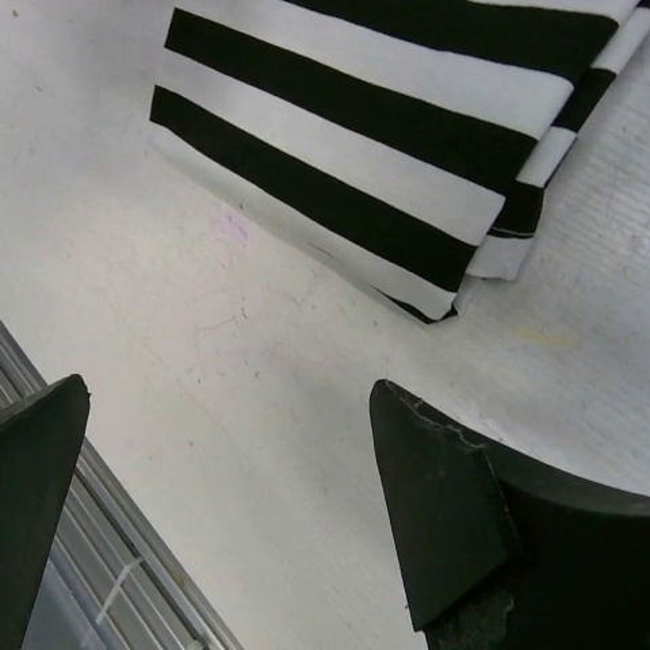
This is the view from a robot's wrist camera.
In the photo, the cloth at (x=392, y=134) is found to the right of the gripper.
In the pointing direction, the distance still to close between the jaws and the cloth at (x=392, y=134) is 103mm.
